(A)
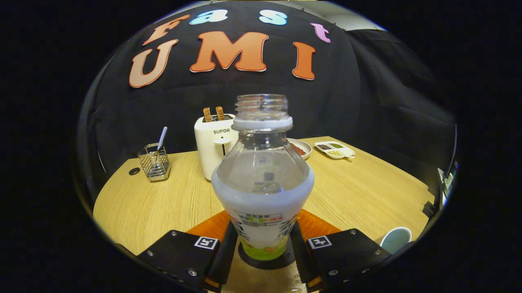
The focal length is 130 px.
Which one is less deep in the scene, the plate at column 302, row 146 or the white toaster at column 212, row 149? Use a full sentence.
In the comparison between the plate at column 302, row 146 and the white toaster at column 212, row 149, the closer to the camera is the white toaster.
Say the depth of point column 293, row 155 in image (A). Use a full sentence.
Point column 293, row 155 in image (A) has a depth from the camera of 0.079 meters.
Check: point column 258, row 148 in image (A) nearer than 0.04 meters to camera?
no
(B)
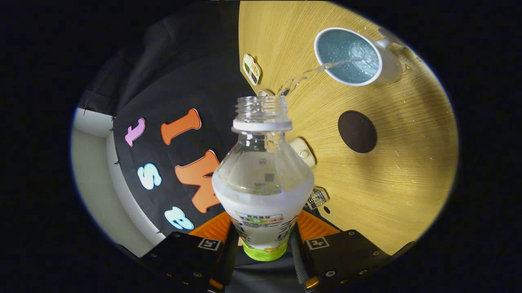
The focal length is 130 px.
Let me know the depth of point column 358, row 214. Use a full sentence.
The depth of point column 358, row 214 is 0.328 meters.
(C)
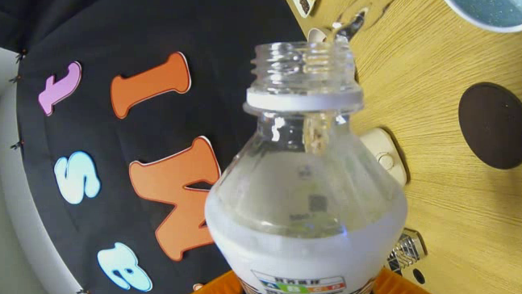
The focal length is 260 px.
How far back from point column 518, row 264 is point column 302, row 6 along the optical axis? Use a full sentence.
Taking point column 518, row 264 as the reference, point column 302, row 6 is farther away by 0.367 meters.
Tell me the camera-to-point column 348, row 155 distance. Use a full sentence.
The z-distance from the camera to point column 348, row 155 is 0.072 meters.
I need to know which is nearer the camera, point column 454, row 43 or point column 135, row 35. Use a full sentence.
Point column 454, row 43 and point column 135, row 35 differ in depth, and the closer of them is point column 454, row 43.
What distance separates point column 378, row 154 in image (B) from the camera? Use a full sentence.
The distance from the camera to point column 378, row 154 in image (B) is 0.196 meters.
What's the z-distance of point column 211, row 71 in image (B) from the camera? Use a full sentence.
The distance between the lens and point column 211, row 71 in image (B) is 0.688 meters.
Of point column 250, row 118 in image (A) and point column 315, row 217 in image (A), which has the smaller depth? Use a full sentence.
Of point column 250, row 118 in image (A) and point column 315, row 217 in image (A), nearest the camera position is point column 250, row 118 in image (A).
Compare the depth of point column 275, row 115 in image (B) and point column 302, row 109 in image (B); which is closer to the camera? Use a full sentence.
Between point column 275, row 115 in image (B) and point column 302, row 109 in image (B), the lens is nearest to point column 275, row 115 in image (B).
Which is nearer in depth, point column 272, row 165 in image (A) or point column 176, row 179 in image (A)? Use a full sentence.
Comparing point column 272, row 165 in image (A) with point column 176, row 179 in image (A), the nearer to the camera is point column 272, row 165 in image (A).
